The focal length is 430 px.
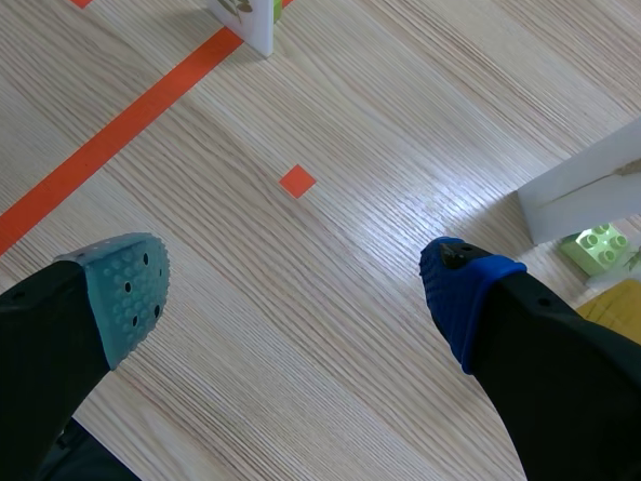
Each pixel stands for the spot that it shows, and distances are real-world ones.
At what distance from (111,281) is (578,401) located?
3.89 inches

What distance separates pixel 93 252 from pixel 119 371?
0.681 ft

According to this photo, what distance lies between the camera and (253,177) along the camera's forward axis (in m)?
0.31

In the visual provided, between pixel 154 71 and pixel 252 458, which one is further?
pixel 154 71

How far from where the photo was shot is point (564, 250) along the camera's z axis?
0.32 m

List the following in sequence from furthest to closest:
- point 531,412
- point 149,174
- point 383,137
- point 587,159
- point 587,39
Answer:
point 587,39 > point 383,137 > point 149,174 > point 587,159 > point 531,412

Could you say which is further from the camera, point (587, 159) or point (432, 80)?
point (432, 80)

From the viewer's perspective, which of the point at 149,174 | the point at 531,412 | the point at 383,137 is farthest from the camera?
the point at 383,137

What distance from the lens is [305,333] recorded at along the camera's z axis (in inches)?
11.47

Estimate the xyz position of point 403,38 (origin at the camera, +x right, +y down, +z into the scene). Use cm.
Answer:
(6.9, -16.8, 34.8)

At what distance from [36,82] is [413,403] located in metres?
0.35

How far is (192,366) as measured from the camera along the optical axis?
27.9 centimetres

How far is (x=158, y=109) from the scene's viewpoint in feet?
1.02

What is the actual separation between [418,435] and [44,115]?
1.128ft

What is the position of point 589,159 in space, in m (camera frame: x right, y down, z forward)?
(0.166, -0.050, 0.253)

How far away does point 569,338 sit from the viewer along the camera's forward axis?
70mm

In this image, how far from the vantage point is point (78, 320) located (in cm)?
8.9

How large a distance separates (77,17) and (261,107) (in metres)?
0.15

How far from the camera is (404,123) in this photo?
1.090 ft

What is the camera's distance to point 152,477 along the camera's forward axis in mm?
262

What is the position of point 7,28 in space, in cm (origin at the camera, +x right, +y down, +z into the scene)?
(-22.8, -15.4, 31.1)

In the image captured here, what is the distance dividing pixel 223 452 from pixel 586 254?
0.955ft

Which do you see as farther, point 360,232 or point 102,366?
point 360,232
